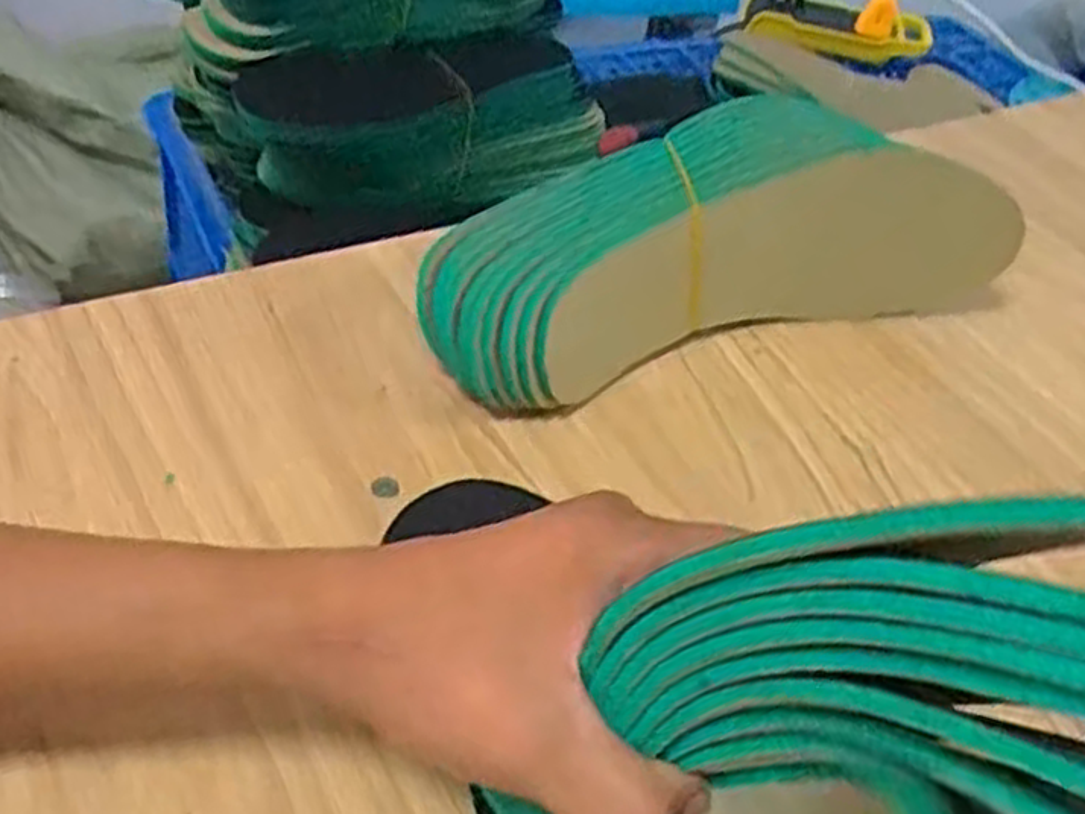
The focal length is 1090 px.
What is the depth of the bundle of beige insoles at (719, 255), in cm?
47.6
